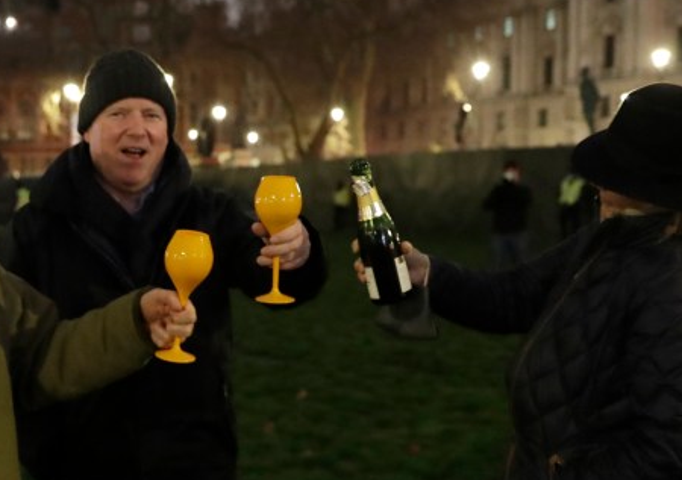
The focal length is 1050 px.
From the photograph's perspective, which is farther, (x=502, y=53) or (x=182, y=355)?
(x=502, y=53)

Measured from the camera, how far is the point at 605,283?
262 centimetres

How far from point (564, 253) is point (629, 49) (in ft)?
228

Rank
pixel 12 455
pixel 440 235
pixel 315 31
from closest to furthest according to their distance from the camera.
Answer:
pixel 12 455 → pixel 440 235 → pixel 315 31

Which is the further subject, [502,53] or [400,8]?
[502,53]

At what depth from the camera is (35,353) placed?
255 centimetres

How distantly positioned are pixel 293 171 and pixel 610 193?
2900 cm

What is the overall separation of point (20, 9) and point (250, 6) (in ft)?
115

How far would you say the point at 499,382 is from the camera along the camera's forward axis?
9717 mm

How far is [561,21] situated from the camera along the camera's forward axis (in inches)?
2980

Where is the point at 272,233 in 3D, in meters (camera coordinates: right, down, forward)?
(-0.18, -0.02, 2.77)

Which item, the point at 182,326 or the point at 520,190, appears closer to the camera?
the point at 182,326

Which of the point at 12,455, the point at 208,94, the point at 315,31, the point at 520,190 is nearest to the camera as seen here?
the point at 12,455

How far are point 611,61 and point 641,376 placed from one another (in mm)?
71538

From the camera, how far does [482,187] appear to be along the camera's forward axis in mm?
28576

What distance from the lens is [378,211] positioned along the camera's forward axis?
9.54 ft

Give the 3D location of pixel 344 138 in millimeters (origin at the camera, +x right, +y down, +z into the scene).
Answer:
(119, -4114, 43502)

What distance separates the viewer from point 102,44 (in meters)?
36.5

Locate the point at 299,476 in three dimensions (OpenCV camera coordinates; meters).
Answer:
(-0.27, 1.53, 6.73)

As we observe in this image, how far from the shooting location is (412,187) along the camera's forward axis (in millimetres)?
30274

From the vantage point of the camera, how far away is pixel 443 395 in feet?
29.9

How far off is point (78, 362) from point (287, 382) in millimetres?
7201

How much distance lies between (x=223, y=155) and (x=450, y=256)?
4854 centimetres
